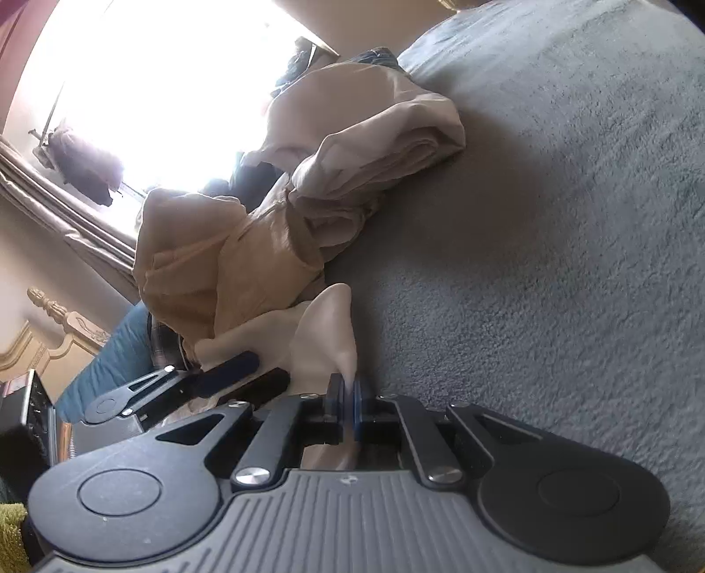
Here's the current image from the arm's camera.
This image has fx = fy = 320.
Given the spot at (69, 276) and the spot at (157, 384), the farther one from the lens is the spot at (69, 276).
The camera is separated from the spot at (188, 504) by 1.8 in.
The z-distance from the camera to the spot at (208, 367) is 9.8 in.
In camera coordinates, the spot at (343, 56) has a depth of 47.2 in.
